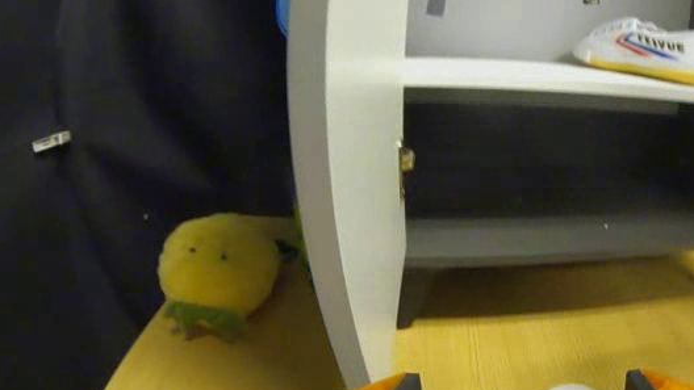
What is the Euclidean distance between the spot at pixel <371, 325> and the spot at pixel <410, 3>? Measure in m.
0.561 m.
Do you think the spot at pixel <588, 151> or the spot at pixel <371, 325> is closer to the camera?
The spot at pixel <371, 325>.
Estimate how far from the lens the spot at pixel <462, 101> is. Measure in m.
0.624 m.
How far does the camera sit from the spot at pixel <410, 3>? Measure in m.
0.594 m.
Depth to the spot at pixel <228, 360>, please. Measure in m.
0.468 m.
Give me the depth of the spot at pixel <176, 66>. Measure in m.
0.790 m.
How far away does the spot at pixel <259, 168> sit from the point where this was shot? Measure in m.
0.837 m.
